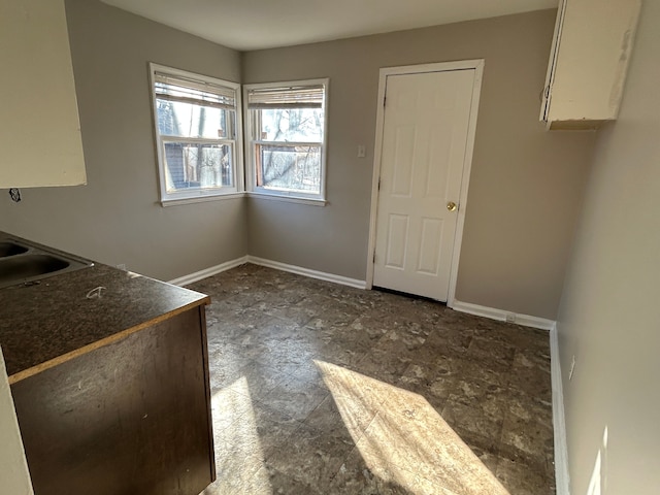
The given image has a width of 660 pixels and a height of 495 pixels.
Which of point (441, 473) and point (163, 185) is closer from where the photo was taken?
point (441, 473)

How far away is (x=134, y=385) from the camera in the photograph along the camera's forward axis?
1.21 meters

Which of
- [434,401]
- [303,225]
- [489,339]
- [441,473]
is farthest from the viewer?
[303,225]

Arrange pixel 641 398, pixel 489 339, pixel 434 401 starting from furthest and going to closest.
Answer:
1. pixel 489 339
2. pixel 434 401
3. pixel 641 398

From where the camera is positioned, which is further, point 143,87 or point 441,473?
point 143,87

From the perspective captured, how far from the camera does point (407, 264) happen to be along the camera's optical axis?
11.8 ft

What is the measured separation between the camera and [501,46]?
110 inches

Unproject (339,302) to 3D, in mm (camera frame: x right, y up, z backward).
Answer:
(94, -527, -3492)

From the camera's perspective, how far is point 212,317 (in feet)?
10.2

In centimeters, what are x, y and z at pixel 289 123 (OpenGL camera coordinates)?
(-45, 136, -400)

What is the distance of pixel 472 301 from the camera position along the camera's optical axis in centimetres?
333

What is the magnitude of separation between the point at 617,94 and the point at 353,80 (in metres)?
2.19

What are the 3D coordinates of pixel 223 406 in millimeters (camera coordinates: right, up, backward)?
(-598, -892, -2047)

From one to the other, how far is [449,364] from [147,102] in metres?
3.24

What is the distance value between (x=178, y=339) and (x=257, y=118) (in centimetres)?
342

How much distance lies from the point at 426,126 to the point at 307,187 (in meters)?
1.43

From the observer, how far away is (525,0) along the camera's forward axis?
2.49 meters

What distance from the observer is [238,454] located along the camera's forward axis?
5.70ft

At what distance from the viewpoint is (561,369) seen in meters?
2.27

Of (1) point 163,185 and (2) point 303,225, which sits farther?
(2) point 303,225

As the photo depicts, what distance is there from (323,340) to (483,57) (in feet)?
8.37

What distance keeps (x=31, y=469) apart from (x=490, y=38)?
3.54 m

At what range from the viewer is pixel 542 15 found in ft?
8.64
